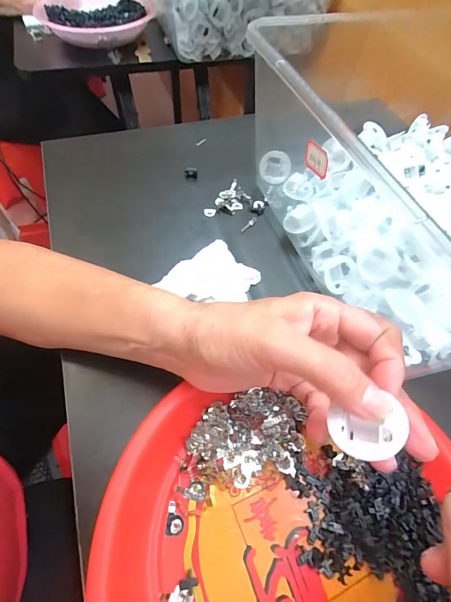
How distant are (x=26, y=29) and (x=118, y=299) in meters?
0.627

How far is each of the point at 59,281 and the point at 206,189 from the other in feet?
0.696

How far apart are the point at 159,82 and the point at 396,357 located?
622mm

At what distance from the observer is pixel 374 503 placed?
198mm

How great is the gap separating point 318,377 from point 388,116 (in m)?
0.481

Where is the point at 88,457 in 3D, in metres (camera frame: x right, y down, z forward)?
(-0.162, 0.185, 0.365)

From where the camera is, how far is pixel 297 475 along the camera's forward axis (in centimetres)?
20.8

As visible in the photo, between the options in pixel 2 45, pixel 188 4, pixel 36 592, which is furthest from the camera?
pixel 2 45

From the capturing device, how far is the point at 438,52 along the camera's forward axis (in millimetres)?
376

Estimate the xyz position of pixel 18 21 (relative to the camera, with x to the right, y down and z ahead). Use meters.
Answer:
(-0.354, -0.480, 0.528)

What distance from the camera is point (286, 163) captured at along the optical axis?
0.334 metres

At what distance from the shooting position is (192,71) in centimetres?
55.3

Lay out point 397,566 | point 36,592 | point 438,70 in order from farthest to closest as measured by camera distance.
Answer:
1. point 438,70
2. point 36,592
3. point 397,566

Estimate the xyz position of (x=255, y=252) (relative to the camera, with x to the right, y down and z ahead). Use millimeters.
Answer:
(31, -50, 320)

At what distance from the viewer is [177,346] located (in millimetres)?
178

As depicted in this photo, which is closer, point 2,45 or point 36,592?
point 36,592

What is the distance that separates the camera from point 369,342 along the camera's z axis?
0.538 feet

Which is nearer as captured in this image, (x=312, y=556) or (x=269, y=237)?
(x=312, y=556)

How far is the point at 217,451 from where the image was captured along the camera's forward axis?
21.1 centimetres

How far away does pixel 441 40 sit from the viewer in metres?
0.359

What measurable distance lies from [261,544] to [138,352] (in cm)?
14.0

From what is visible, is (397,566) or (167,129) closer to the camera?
(397,566)

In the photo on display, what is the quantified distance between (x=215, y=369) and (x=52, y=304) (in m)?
0.127
